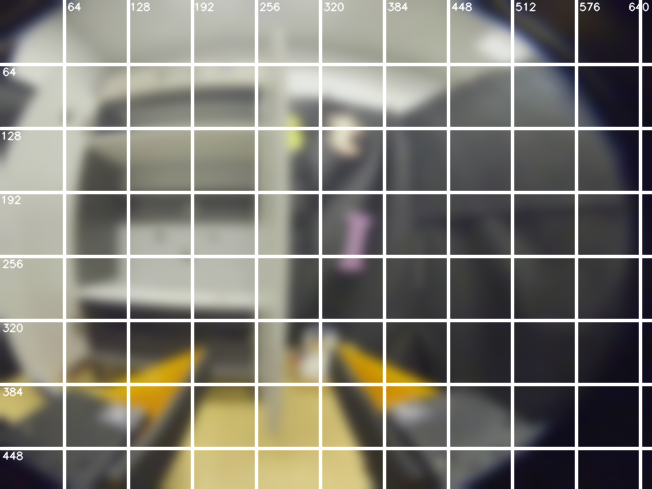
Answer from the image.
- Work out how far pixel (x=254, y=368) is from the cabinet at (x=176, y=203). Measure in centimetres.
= 65.0
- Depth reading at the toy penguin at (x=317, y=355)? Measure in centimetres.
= 71.6
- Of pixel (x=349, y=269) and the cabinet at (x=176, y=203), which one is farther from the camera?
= pixel (x=349, y=269)
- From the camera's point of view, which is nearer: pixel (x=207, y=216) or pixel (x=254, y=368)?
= pixel (x=254, y=368)
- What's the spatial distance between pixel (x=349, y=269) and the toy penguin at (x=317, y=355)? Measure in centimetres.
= 51.3
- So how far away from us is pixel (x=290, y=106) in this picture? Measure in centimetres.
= 106.4
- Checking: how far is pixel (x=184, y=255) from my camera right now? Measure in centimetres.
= 72.1
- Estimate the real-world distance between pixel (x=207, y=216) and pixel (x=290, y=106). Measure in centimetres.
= 80.5
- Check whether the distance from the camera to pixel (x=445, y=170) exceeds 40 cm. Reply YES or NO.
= YES.
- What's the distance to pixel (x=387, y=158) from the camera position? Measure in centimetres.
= 117.1
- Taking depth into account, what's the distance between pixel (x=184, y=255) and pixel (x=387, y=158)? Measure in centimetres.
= 106.5
